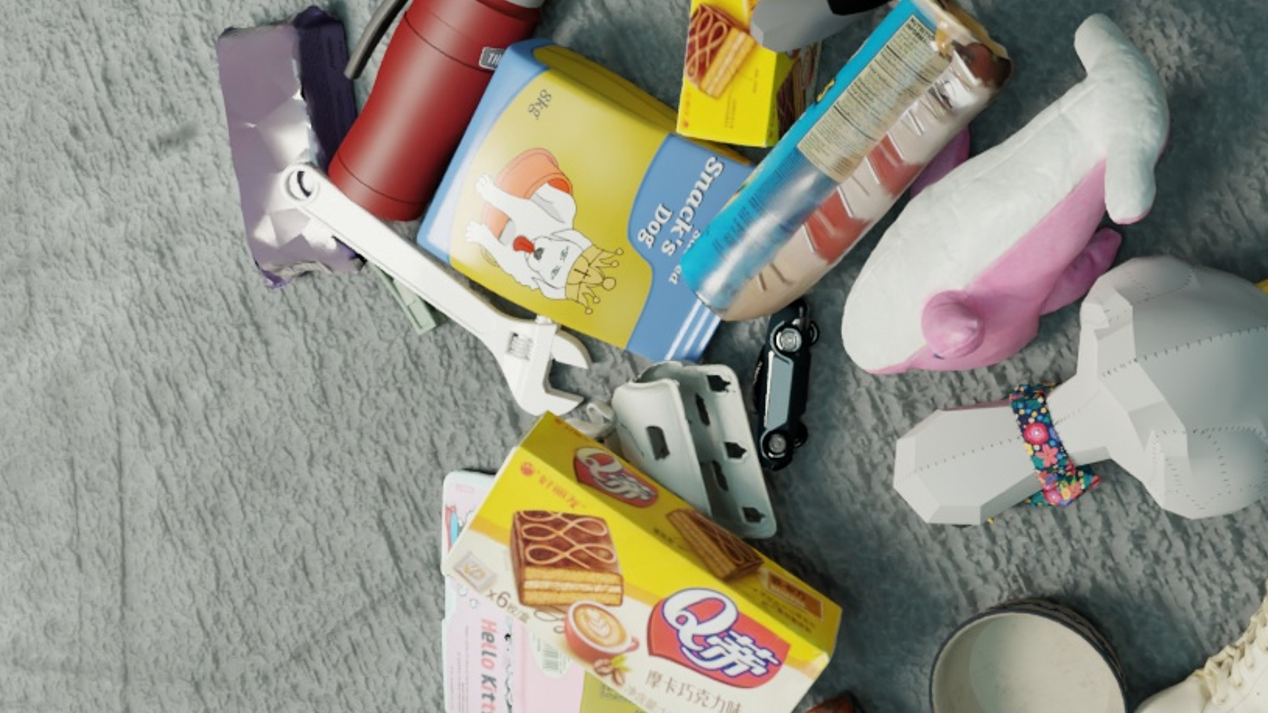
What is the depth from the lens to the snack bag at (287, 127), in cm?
108.2
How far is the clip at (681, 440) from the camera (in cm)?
94.2
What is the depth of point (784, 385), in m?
0.92
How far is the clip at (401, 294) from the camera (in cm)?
106.5
